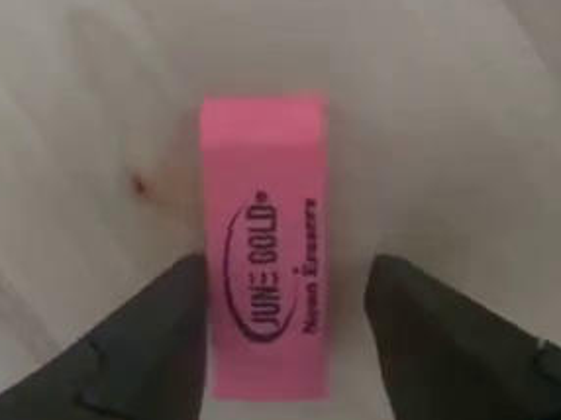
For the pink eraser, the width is 0.7 in.
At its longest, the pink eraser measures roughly 1.7 in.
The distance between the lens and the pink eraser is 3.5 in.
